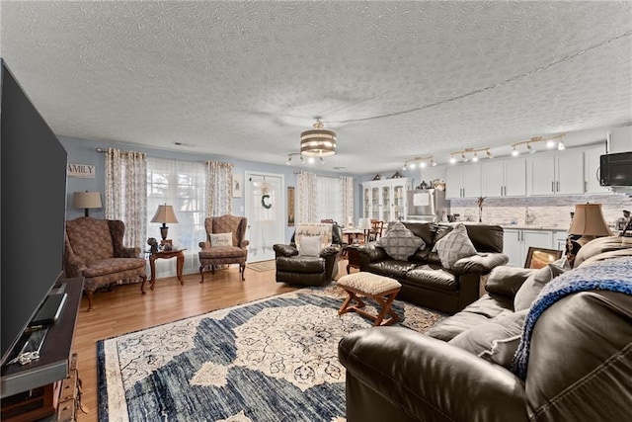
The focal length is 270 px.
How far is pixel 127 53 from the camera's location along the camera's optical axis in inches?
74.5

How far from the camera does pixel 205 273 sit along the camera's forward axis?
5059mm

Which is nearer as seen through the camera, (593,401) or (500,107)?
(593,401)

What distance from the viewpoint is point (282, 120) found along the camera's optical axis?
324 cm

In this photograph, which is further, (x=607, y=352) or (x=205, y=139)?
(x=205, y=139)

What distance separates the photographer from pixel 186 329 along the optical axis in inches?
104

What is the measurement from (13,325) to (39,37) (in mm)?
1824

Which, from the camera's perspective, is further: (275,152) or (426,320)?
(275,152)

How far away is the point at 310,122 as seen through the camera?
3305 mm

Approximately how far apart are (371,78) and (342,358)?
6.80ft

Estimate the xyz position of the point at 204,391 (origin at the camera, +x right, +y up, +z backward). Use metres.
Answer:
(-0.73, -1.19, -1.76)

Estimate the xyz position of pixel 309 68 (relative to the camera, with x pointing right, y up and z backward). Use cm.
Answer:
(-5, 110, -206)

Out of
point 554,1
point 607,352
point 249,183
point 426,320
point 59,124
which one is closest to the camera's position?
point 607,352

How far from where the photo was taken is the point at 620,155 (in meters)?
2.51

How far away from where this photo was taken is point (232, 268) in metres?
5.46

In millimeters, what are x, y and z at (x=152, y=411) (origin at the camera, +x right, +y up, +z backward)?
(-978, -1200, -1604)

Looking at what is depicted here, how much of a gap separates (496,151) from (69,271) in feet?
22.6

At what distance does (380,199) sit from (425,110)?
4.88 metres

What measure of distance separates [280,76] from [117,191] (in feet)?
12.3

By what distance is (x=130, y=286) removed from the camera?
423 cm

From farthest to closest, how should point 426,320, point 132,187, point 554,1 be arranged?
point 132,187
point 426,320
point 554,1

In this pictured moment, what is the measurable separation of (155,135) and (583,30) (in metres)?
4.64

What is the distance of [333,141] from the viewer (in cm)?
308
